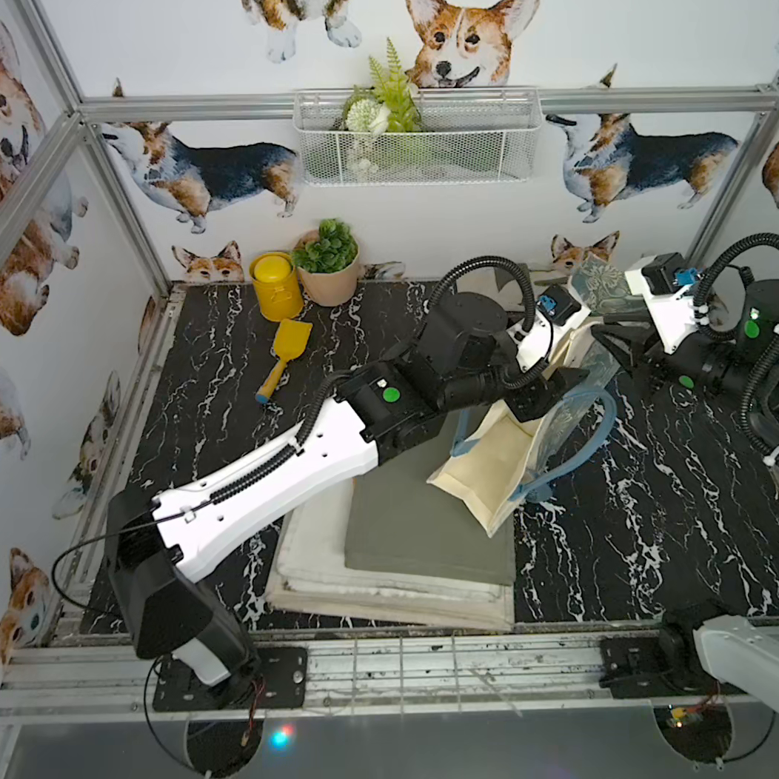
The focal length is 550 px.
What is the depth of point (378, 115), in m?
0.834
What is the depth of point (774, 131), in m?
0.979
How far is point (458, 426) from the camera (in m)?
0.787
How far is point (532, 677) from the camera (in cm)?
75.7
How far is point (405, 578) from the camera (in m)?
0.800
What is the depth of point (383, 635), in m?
0.808
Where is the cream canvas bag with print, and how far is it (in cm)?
(421, 611), 79.0 cm
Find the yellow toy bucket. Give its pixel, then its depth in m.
(280, 300), 1.111 m
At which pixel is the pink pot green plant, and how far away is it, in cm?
(326, 258), 108.8 cm
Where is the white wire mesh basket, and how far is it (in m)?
(471, 135), 0.860 m
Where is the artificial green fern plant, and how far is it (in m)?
(381, 119), 0.831 m
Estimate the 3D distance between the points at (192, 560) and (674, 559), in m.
0.753
